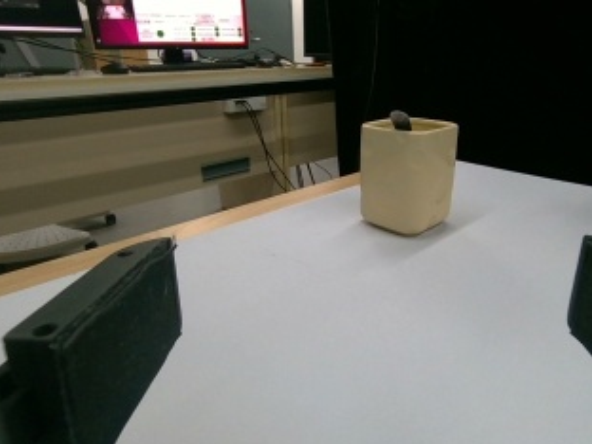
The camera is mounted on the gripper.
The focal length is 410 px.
Prompt: What width must the gripper clear to close on the cup in mm?
Response: 100

Prompt: Find the distance between the cup and the camera. Give it in mm.
Response: 400

